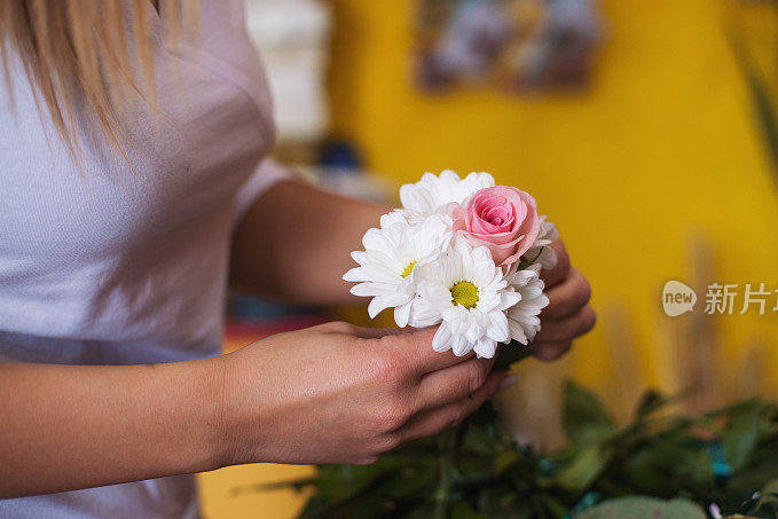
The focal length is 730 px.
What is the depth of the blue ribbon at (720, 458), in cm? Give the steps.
Endpoints: (711, 443), (724, 479)
Real span: about 3.4 cm
Span in the image = sqrt((724 - 711)^2 + (479 - 443)^2) = 38 px
Depth = focal length * real span / span in the image = 730 * 3.4 / 38 = 65.3 cm
